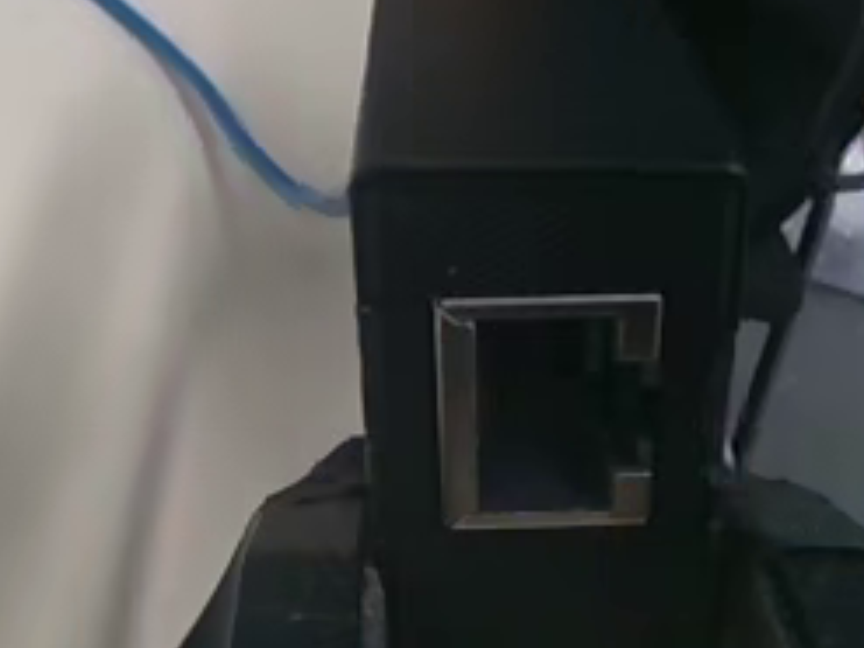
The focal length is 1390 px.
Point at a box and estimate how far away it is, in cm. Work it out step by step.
Location: (536, 201)
Edges: (369, 444), (722, 444)
Apparent size = 722 − 369 = 353 px
Real size ≈ 2.0 cm
Depth = focal length × real size ÷ apparent size = 1390 × 2.0 ÷ 353 = 7.9 cm
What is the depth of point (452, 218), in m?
0.077
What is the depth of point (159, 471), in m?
0.254
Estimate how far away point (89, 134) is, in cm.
34.1
